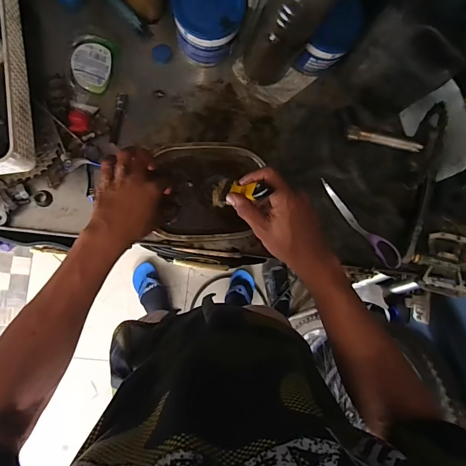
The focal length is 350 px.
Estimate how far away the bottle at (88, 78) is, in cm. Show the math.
Opposite edges: (92, 34), (89, 132)
Actual size: about 15.2 cm
Size in the image = sqrt((92 - 89)^2 + (132 - 34)^2) = 98 px
Distance = focal length * actual size / size in the image = 350 * 15.2 / 98 = 54.3 cm
